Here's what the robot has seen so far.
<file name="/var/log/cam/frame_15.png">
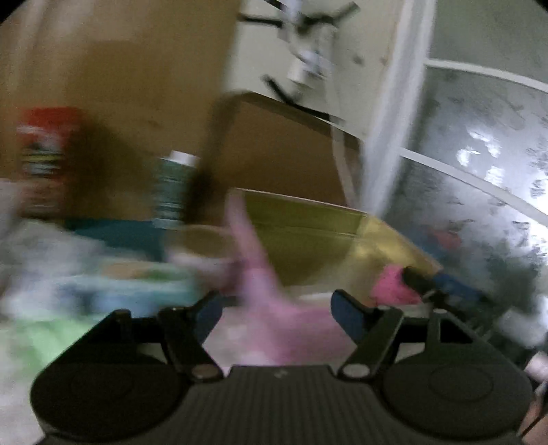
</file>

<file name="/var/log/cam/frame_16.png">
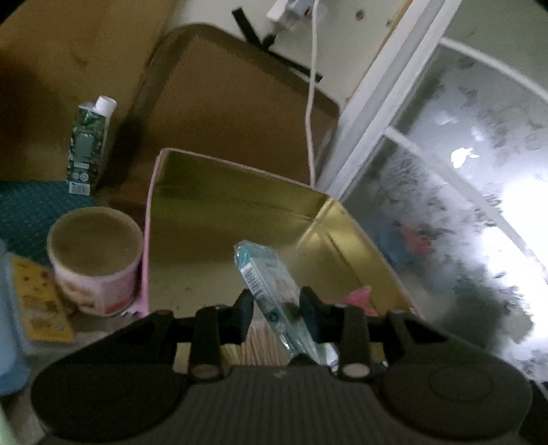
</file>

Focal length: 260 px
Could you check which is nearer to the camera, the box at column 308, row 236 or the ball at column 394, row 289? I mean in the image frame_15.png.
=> the ball
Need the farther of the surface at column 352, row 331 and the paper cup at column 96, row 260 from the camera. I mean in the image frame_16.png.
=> the paper cup at column 96, row 260
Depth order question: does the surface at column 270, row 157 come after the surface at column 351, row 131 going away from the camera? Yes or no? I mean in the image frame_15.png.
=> no
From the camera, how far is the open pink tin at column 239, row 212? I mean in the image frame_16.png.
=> approx. 14.9 inches
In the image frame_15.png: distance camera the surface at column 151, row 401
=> approx. 1.7 inches
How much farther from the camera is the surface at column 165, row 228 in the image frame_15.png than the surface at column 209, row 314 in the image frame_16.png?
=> 11.4 inches
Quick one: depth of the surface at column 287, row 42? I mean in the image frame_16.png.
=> approx. 12.7 inches
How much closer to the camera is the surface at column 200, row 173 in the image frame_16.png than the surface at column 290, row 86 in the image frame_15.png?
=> 4.7 inches
